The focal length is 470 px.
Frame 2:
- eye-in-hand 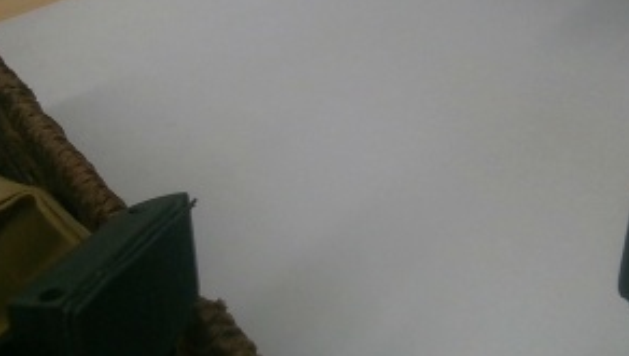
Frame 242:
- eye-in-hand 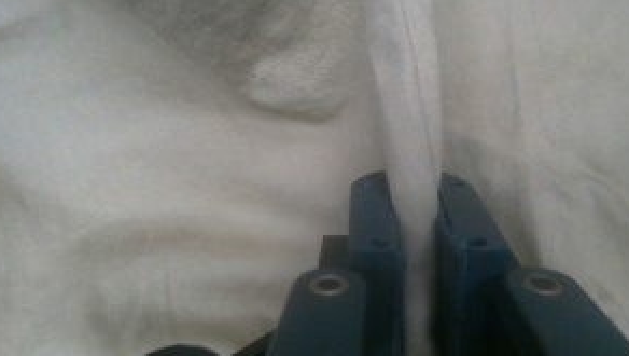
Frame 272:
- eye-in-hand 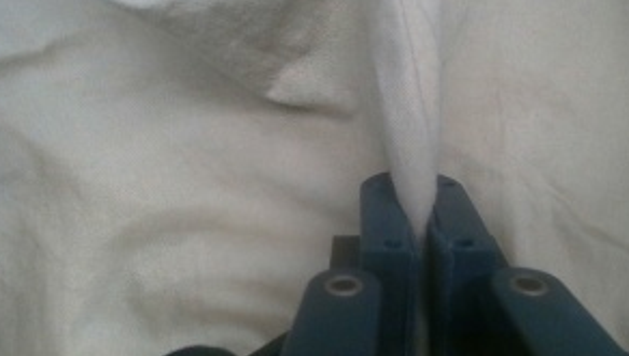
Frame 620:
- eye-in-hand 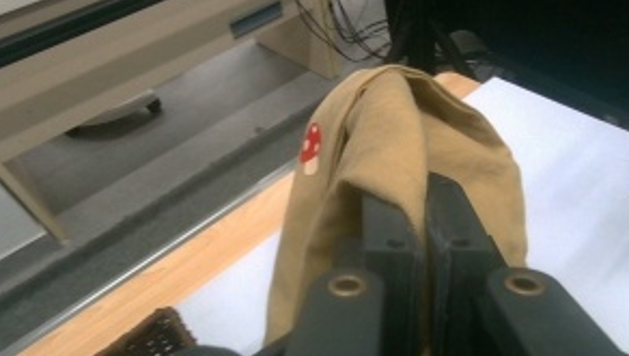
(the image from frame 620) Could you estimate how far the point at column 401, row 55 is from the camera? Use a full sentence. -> The point at column 401, row 55 is at a depth of 172.2 cm.
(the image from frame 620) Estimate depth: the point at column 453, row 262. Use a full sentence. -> The point at column 453, row 262 has a depth from the camera of 7.9 cm.
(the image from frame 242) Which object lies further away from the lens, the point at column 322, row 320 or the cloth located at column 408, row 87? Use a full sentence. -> Between the point at column 322, row 320 and the cloth located at column 408, row 87, the one lying at greater depth is the cloth located at column 408, row 87.
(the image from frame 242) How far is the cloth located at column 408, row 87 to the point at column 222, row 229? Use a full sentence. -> Measured point to point, the cloth located at column 408, row 87 and the point at column 222, row 229 are 6.6 cm apart.
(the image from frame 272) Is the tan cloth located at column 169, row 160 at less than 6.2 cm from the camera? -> Nope
